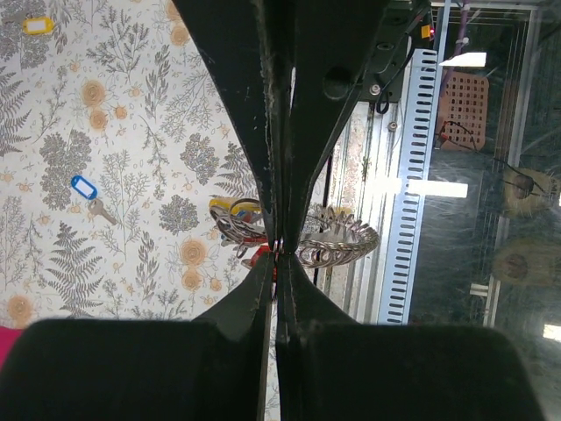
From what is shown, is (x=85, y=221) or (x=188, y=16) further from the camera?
(x=85, y=221)

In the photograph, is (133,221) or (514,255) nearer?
(514,255)

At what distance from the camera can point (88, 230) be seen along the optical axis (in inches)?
20.73

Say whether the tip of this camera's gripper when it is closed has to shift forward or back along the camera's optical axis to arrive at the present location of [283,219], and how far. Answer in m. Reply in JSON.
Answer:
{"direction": "back", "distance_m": 0.020}

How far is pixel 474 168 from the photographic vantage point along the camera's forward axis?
1.470ft

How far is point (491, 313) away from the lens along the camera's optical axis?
45.1cm

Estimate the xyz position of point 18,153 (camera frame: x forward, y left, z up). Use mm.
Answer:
(539, 422, 98)

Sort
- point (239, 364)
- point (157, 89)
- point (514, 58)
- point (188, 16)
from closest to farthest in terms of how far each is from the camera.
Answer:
point (239, 364)
point (188, 16)
point (514, 58)
point (157, 89)

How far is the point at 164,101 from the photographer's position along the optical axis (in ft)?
1.65

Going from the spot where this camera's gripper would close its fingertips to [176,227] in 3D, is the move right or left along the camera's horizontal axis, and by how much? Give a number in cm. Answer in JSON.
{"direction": "left", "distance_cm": 15.4}

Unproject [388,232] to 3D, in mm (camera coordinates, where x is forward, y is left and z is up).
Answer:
(465, -145, -24)

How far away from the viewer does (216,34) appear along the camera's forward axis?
8.1 centimetres

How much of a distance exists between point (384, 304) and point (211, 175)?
0.30 m

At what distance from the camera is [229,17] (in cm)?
7.7

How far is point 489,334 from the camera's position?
0.107 feet

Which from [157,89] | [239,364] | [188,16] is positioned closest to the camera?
[239,364]

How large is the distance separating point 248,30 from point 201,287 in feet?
1.53

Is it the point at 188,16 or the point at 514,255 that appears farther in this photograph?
the point at 514,255

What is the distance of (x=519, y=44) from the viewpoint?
1.427 ft

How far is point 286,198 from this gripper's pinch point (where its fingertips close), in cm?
3.6

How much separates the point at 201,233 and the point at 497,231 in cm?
40.8

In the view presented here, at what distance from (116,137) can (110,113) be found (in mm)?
37

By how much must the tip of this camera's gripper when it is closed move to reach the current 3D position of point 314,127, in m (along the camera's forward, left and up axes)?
(-0.050, -0.013, 0.044)

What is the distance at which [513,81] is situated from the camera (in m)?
0.44

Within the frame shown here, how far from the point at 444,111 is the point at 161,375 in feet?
1.64

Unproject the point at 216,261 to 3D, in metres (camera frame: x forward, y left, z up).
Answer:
(0.500, 0.098, -0.068)

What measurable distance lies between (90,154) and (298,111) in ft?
1.72
